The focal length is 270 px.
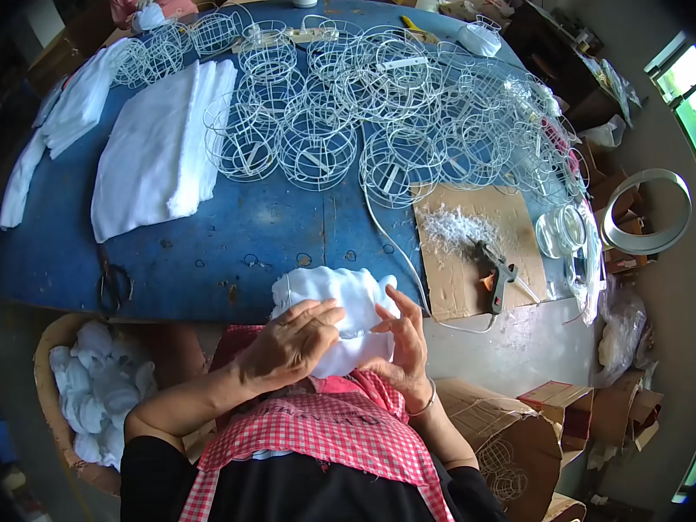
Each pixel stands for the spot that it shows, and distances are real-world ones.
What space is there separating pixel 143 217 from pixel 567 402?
1.636 m

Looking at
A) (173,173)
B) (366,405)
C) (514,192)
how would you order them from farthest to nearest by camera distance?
(514,192)
(173,173)
(366,405)

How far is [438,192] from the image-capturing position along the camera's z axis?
507 millimetres

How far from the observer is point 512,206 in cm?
52.8

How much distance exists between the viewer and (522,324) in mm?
1159

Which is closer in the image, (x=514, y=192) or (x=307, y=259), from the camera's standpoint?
(x=307, y=259)

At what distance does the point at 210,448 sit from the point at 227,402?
6.0 cm

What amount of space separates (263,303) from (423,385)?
11.09 inches

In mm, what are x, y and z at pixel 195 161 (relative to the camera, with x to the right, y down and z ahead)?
(-280, -183, 410)

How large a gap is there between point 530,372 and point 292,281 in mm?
1428

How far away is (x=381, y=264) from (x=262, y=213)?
229 mm

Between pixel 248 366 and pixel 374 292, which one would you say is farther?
pixel 374 292

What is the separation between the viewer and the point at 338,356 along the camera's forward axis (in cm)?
28.8

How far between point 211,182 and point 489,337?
1.289 m

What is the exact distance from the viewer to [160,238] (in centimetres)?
42.0

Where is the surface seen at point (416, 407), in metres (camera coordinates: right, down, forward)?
(0.092, 0.193, 0.307)

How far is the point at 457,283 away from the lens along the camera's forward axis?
46.2 centimetres

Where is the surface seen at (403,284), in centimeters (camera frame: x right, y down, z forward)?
(9.6, 4.1, 45.8)

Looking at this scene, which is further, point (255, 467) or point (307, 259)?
point (307, 259)

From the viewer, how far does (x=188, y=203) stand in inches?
15.79

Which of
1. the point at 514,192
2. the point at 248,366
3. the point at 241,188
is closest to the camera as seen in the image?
the point at 248,366

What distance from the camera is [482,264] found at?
47.1 cm

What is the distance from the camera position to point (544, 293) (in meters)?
0.486
